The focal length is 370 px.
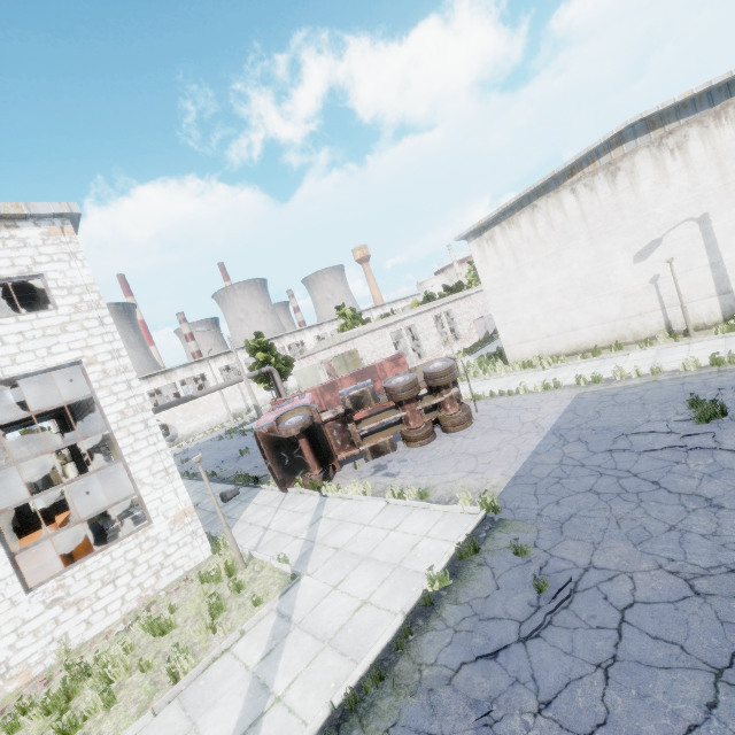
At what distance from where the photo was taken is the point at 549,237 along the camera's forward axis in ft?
59.1

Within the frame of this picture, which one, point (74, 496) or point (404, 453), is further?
point (74, 496)

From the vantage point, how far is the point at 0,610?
8477 mm

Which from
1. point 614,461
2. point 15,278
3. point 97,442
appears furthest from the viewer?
point 97,442

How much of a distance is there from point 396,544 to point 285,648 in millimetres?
2990

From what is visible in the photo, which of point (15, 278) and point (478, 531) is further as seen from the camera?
point (15, 278)

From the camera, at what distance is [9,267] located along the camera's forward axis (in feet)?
31.8

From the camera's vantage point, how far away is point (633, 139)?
14906mm

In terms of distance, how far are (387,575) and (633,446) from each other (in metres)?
6.56

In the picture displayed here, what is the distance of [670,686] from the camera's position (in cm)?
401

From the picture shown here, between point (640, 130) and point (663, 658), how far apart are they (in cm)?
1815

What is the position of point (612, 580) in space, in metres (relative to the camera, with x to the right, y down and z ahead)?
(3.68, 3.20, 5.52)

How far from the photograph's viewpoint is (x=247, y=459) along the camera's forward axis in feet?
77.2

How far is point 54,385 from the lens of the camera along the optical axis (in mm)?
23531

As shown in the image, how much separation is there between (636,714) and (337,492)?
9.44m

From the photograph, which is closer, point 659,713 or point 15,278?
point 659,713

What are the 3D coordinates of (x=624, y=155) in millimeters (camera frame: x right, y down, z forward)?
(10651, -8793, 15250)

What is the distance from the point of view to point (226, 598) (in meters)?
8.85

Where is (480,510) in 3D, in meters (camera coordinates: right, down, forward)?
(2.54, 3.21, 8.26)

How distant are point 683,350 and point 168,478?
1860cm

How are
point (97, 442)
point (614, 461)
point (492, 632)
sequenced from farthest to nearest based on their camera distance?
point (97, 442)
point (614, 461)
point (492, 632)

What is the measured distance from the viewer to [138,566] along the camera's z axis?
10.3 m

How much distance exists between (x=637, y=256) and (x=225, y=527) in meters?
19.0
